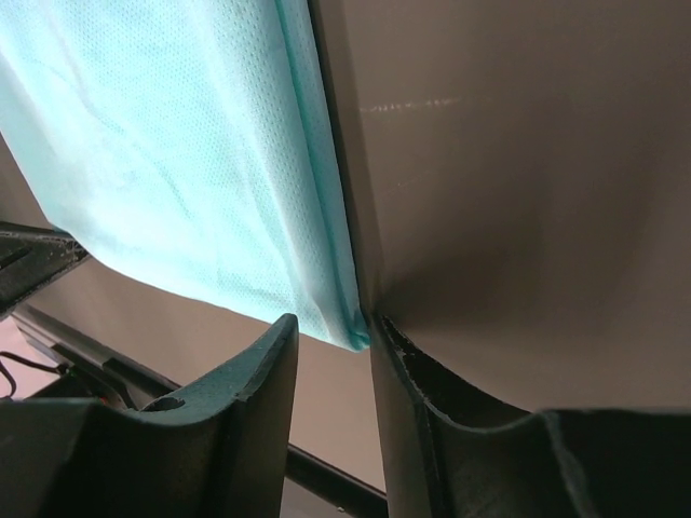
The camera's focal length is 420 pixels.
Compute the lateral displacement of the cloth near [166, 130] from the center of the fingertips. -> 6.4 cm to the left
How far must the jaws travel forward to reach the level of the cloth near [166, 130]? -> Roughly 6.2 cm
